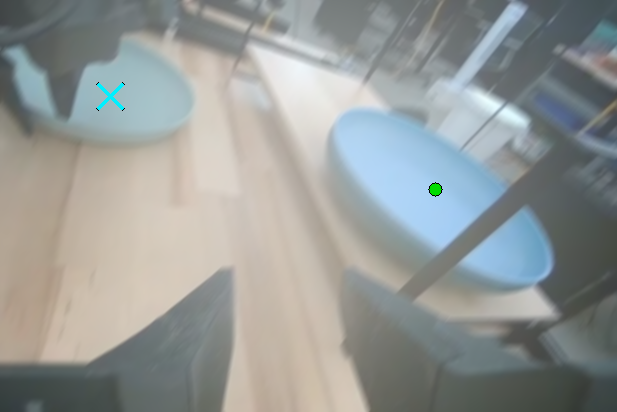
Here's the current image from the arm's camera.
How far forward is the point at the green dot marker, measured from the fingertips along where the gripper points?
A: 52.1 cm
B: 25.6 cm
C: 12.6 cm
B
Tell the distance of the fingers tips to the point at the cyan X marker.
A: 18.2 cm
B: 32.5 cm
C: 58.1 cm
B
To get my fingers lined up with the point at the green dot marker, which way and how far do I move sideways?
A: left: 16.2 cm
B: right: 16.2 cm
B
